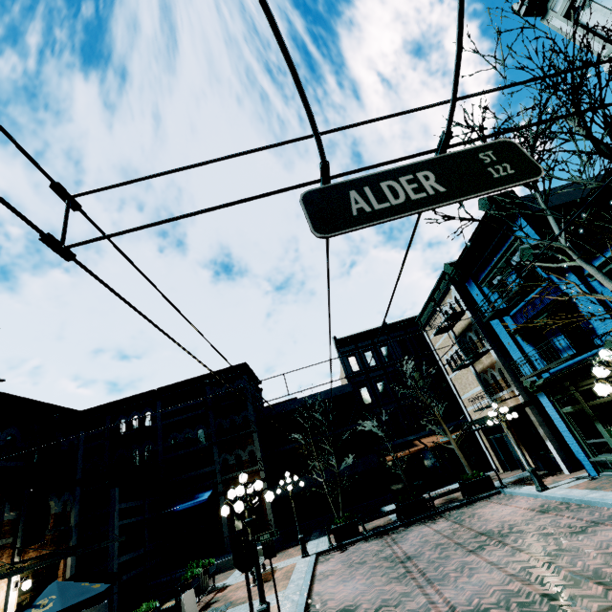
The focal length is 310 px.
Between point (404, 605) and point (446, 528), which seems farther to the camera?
point (446, 528)

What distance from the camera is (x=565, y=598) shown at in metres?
5.81

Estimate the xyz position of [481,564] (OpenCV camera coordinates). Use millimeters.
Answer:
(4758, 7013, 8297)

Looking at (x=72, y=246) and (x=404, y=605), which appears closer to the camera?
(x=72, y=246)

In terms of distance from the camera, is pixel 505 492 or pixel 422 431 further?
pixel 422 431

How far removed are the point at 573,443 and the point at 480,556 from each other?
7798mm

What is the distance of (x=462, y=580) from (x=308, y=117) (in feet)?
35.3

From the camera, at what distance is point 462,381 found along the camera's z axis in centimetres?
2192

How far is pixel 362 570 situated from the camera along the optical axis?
10.8 metres

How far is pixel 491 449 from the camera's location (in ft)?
68.0

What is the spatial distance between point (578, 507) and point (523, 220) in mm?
10436

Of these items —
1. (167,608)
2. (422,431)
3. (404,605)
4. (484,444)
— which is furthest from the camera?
(422,431)

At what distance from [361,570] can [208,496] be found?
13.7 metres

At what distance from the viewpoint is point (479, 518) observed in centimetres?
1236

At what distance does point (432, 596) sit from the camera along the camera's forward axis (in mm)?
7469

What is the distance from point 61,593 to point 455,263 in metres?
20.3

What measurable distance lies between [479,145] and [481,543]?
12235 millimetres

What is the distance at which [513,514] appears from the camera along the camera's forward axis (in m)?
11.5

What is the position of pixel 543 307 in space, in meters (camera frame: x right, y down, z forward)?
(9.88, 0.06, 12.72)

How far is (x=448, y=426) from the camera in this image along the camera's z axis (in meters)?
24.8

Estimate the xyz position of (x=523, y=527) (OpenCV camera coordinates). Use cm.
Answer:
(708, 720, 995)

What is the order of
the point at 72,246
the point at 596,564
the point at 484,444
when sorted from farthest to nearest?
the point at 484,444, the point at 596,564, the point at 72,246

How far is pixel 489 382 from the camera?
19.0 meters
